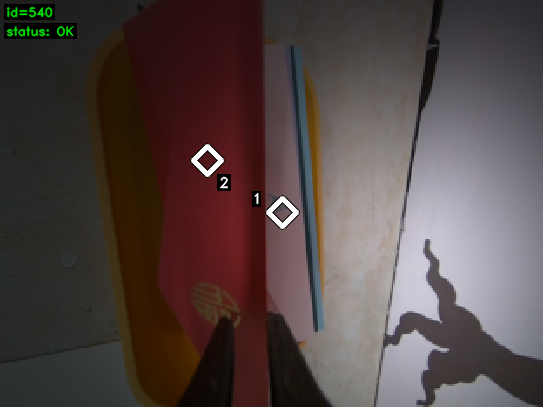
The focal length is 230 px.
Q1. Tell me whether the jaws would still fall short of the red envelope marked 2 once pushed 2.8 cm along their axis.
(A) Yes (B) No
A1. B

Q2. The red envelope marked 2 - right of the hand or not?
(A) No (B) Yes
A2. A

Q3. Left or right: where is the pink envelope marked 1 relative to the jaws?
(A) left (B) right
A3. B

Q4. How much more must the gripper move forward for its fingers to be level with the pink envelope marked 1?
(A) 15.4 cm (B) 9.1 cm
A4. B

